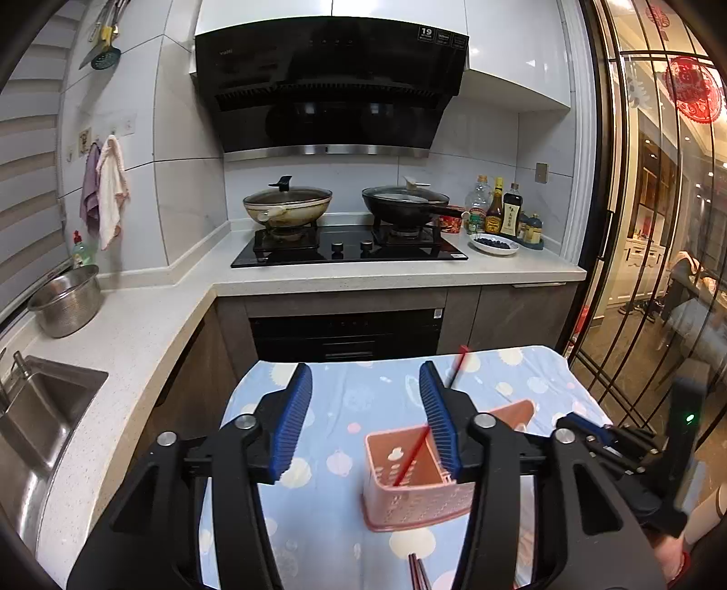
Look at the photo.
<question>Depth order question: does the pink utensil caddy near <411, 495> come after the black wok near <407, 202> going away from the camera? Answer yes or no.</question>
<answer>No.</answer>
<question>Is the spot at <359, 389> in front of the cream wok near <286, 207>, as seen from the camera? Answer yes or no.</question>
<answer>Yes.</answer>
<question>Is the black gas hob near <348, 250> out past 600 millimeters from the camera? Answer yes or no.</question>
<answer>Yes.</answer>
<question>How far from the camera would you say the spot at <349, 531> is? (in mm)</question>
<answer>242 millimeters.</answer>
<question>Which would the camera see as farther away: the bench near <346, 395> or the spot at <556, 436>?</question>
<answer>The bench near <346, 395>.</answer>
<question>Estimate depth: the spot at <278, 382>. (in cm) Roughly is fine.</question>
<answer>46 centimeters.</answer>
